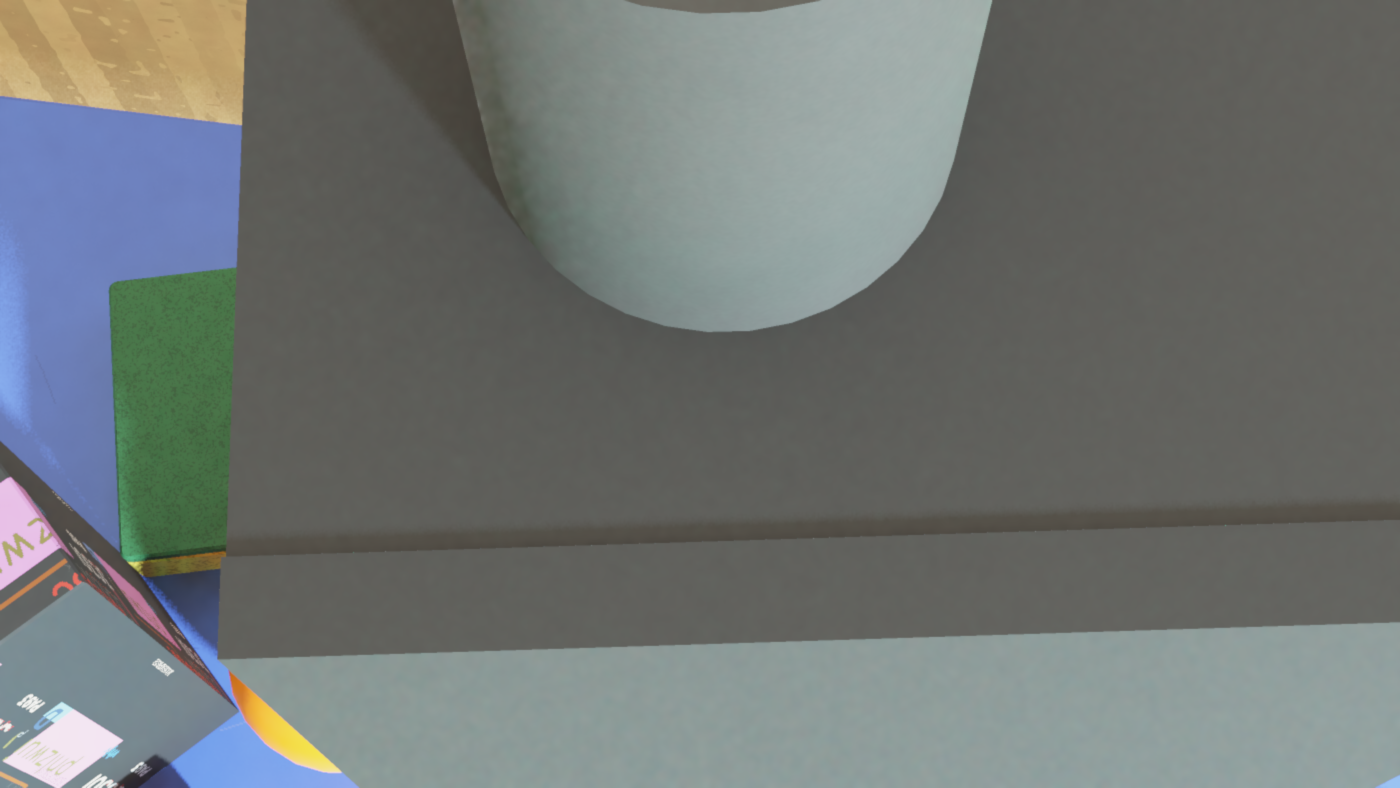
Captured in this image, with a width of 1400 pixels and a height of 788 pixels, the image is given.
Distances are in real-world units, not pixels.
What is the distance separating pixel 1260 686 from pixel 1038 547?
5.5 centimetres

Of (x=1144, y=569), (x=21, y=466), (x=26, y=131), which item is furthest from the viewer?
(x=26, y=131)

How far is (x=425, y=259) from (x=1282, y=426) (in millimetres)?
111

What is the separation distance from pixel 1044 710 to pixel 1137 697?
0.015 metres

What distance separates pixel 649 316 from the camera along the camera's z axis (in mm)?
284

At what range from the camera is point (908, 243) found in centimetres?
28.6

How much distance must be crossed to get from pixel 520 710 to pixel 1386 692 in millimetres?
123

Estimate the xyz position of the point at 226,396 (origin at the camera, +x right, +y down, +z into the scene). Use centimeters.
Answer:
(-16.8, 0.1, 79.2)

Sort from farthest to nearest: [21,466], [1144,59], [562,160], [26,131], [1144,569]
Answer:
1. [26,131]
2. [21,466]
3. [1144,59]
4. [1144,569]
5. [562,160]

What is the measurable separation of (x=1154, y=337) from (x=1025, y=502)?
0.091 ft

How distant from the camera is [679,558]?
0.902 feet

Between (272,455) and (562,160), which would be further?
(272,455)

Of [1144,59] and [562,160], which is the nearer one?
[562,160]

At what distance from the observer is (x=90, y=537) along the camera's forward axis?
71.2 cm

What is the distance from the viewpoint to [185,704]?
2.423ft

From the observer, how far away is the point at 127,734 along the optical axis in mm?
723

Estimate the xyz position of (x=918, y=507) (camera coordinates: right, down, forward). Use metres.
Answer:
(0.027, 0.014, 0.277)

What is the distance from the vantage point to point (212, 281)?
2.644 feet

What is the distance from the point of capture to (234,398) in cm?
28.3

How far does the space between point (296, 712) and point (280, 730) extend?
1.423ft

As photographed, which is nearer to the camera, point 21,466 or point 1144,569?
point 1144,569

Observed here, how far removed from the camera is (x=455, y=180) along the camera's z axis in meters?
0.292

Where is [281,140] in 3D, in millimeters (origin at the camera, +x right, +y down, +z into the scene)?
(-55, -33, 294)
